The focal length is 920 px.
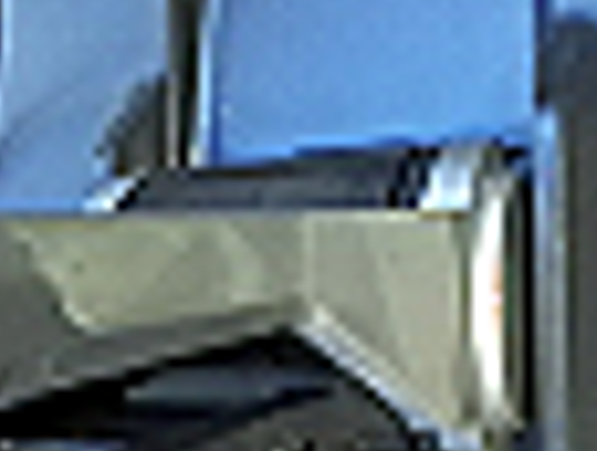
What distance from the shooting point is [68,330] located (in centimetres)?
16.0

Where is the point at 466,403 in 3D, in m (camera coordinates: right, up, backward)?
(0.060, -0.064, -0.323)

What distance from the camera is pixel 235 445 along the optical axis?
8.80 inches

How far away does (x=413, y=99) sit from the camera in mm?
445

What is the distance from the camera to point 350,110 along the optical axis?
45.7 cm

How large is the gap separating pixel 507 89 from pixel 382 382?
199 mm

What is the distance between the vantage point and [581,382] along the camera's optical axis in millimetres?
375

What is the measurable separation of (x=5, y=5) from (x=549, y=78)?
0.31 metres

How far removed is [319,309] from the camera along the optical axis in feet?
0.81

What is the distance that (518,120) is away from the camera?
42.2cm

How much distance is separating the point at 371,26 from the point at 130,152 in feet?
0.45

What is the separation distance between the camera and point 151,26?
0.49 m

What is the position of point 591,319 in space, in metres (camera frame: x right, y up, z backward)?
(0.120, -0.039, -0.377)

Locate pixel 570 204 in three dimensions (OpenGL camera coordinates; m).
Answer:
(0.113, 0.008, -0.386)

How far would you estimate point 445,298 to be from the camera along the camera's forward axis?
0.31 m
